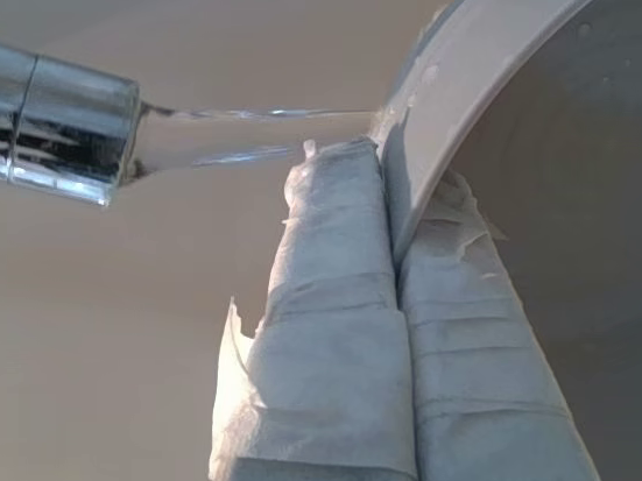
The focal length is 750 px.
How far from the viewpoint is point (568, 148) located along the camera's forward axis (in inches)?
6.79

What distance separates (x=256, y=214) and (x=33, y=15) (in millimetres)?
187

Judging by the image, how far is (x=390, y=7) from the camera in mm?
470

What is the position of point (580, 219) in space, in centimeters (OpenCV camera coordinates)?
(6.3, -0.5, 18.2)

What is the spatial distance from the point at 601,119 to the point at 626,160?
1.3 centimetres

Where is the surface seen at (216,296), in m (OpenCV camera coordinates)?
(-0.073, 0.039, 0.525)

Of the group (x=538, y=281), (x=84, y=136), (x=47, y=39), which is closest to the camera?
(x=84, y=136)

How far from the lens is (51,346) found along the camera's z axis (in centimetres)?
52.6

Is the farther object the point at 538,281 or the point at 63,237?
the point at 63,237

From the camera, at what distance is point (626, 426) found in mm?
187

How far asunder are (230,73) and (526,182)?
33.1 centimetres

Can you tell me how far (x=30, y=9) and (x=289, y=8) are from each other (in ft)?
0.517

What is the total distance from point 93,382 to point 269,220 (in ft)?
0.571

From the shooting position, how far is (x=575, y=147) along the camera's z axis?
0.172 metres

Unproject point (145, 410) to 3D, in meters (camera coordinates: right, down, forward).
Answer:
(-0.128, 0.123, 0.550)

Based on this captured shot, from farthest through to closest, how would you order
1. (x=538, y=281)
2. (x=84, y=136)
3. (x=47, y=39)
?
(x=47, y=39)
(x=538, y=281)
(x=84, y=136)

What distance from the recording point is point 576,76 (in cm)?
16.3

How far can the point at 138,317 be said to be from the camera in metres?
0.525

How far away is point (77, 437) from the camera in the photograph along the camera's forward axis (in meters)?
0.552

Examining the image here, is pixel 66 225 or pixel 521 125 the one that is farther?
pixel 66 225

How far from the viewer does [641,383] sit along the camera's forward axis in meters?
0.190

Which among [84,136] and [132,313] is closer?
[84,136]

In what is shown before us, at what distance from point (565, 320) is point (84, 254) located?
383 millimetres
